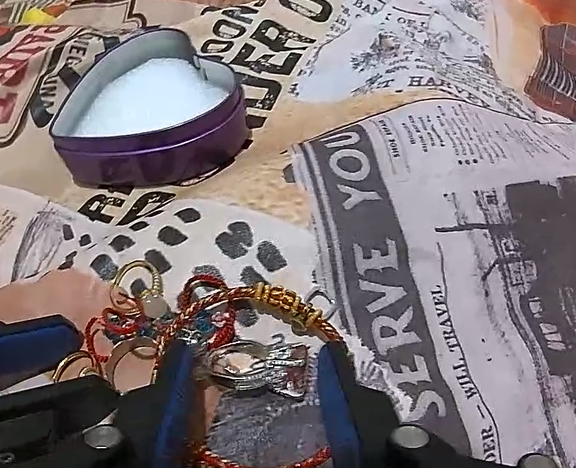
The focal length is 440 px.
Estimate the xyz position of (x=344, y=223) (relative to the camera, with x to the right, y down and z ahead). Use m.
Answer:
(0.020, -0.004, 0.152)

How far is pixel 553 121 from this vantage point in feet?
0.756

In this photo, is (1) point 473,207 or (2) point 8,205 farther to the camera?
(2) point 8,205

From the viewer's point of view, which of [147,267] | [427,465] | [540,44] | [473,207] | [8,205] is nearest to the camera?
[427,465]

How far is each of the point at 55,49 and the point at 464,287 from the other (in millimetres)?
305

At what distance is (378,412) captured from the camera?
8.8cm

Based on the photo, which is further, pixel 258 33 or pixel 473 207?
pixel 258 33

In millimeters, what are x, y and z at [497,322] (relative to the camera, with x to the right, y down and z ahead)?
(75, 31, 141)

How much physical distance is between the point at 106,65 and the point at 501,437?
26.5 cm

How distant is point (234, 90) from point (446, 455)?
17.7 cm

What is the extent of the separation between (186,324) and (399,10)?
304mm

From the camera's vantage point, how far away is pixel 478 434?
11.1 centimetres

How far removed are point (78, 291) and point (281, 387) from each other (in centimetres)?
7.6

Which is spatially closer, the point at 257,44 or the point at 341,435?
the point at 341,435

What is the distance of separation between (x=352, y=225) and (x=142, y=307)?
0.076 metres

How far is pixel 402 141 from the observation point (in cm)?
17.5

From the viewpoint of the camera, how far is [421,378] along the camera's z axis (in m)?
0.122

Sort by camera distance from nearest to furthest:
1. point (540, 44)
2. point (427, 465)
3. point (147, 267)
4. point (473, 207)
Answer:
point (427, 465) < point (147, 267) < point (473, 207) < point (540, 44)

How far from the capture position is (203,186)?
171 mm

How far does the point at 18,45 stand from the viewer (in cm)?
27.7

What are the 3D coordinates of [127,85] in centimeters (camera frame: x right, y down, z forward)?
(-9.1, -8.7, 23.0)

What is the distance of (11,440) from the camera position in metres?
0.083

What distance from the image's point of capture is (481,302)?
5.69 inches
